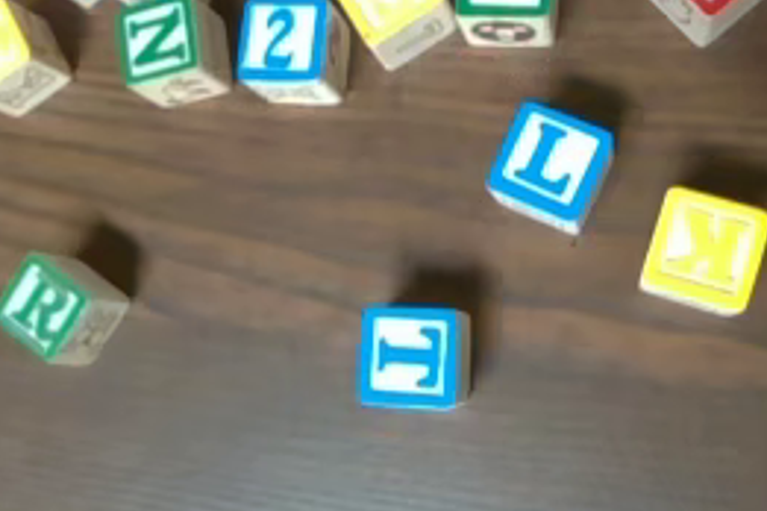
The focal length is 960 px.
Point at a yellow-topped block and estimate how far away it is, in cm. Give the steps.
Position in the image: (709, 230)
Edge pixels: (652, 236), (759, 268)
Span in pixels = √((759 − 652)² + (268 − 236)²) = 112 px
Physical span ≈ 3.1 cm
Depth = focal length × physical span ÷ span in pixels = 960 × 3.1 ÷ 112 = 26.6 cm
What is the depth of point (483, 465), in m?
0.311
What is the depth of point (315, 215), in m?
0.339
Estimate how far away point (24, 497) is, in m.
0.352
